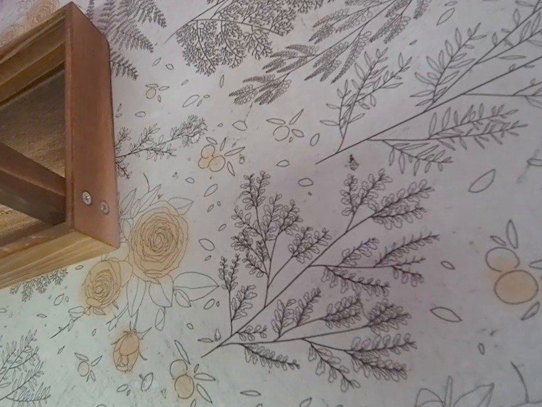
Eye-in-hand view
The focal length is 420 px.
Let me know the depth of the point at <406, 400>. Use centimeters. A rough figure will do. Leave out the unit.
17
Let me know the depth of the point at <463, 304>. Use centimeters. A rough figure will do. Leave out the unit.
17
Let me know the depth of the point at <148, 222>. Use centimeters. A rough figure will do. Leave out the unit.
23
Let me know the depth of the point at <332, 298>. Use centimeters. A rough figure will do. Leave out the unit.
19
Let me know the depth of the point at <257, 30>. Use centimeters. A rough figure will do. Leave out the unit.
25
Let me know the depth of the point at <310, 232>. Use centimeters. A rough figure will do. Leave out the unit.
20
